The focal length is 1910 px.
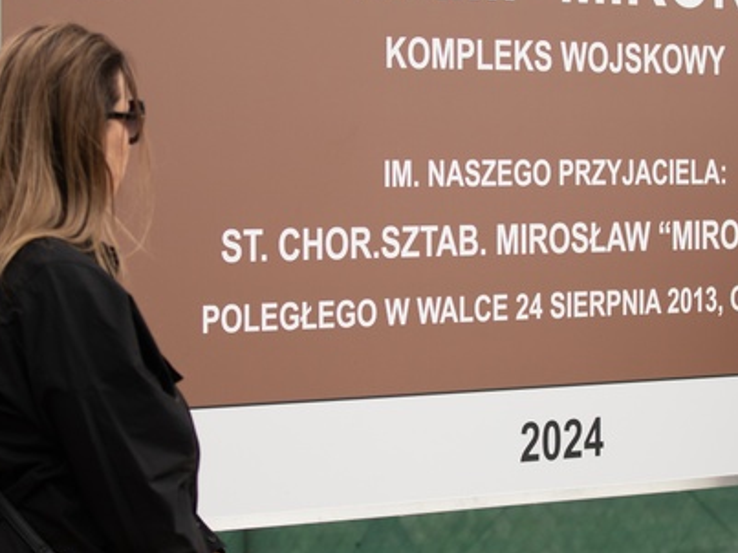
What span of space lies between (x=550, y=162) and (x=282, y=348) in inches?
26.5

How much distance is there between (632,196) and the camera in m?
3.84

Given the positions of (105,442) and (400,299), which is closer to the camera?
(105,442)

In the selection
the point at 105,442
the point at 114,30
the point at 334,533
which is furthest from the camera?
the point at 334,533

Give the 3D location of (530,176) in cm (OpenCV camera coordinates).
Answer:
(32, -20, 374)

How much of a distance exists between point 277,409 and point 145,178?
0.55 metres

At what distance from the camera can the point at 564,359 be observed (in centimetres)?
378

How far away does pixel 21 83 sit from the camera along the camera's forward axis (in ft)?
9.17

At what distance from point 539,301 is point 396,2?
0.65m

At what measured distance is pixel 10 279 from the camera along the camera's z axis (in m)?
2.70

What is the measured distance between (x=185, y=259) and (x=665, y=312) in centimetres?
104

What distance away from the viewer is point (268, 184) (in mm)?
3478

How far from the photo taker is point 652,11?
12.7 ft

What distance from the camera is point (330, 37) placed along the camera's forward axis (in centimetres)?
354

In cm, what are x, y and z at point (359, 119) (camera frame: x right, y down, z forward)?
(-2, -29, 357)

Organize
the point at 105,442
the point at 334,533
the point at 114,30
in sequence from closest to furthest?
the point at 105,442, the point at 114,30, the point at 334,533

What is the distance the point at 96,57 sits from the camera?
9.24 ft

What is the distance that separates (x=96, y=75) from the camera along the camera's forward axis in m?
2.80

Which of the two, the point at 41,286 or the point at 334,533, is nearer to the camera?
the point at 41,286

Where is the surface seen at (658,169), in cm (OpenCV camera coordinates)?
(59, -22, 387)

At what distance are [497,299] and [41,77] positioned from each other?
1218 mm

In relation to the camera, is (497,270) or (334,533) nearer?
(497,270)

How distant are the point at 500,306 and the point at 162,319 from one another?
0.70 meters
